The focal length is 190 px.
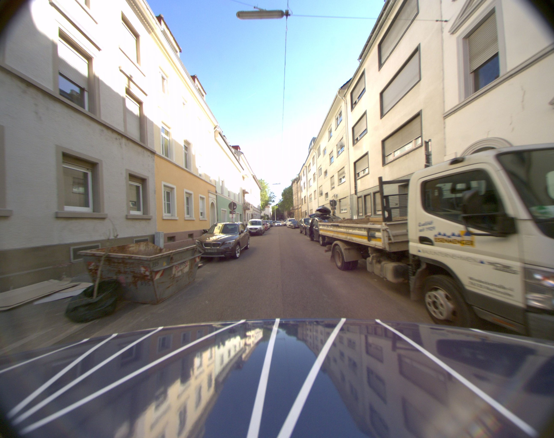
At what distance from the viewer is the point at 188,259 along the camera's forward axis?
488 centimetres

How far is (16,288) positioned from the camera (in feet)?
13.9

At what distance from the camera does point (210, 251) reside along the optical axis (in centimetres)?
727

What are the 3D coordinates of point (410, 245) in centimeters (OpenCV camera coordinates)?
(197, 36, 290)

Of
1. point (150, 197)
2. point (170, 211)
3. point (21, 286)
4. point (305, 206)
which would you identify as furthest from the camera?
point (305, 206)

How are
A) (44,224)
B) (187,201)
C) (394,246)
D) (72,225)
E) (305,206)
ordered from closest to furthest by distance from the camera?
(394,246)
(44,224)
(72,225)
(187,201)
(305,206)

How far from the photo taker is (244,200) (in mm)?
34480

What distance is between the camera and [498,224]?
1913 mm

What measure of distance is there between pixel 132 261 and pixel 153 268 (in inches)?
65.4

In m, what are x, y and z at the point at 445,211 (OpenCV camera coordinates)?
(2.35, -0.14, 2.74)

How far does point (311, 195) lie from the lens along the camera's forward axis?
36107 millimetres

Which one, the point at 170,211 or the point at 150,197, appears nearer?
the point at 150,197

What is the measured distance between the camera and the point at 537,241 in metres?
1.56

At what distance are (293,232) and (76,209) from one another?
20333 mm

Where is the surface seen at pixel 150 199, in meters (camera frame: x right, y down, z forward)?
(-5.84, -1.00, 8.91)

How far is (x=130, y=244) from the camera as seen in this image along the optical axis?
24.8ft

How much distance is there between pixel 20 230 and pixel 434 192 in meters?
8.09

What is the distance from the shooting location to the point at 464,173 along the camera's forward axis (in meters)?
2.09

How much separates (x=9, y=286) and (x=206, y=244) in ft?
14.6

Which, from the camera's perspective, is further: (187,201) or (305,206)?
(305,206)

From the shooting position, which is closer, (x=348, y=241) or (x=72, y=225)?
(x=348, y=241)

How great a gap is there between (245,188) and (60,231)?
28688mm

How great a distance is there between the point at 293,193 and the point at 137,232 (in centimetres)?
5835
